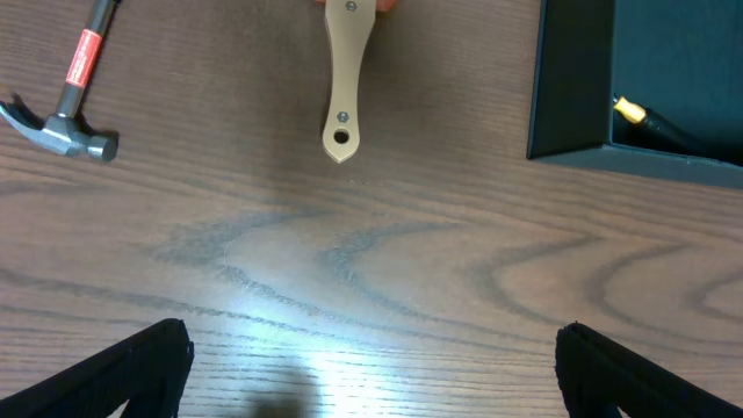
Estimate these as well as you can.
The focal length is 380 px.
Trimming the image upward from its lower edge, which of the wooden handle near x=350, y=35 or the hammer near x=60, y=137 is the last to be trimmed off?
The wooden handle
For someone opposite the camera, to bring the hammer near x=60, y=137 closer to the wooden handle near x=350, y=35, should I say move it to your left or right?
Left
To put the hammer near x=60, y=137 at the image centre by sliding the object itself, should it move right or left?
Right
If you convert top-origin pixel y to y-up coordinates using y' = height - y, which has the smaller y', the wooden handle near x=350, y=35 or the hammer near x=60, y=137?
The hammer
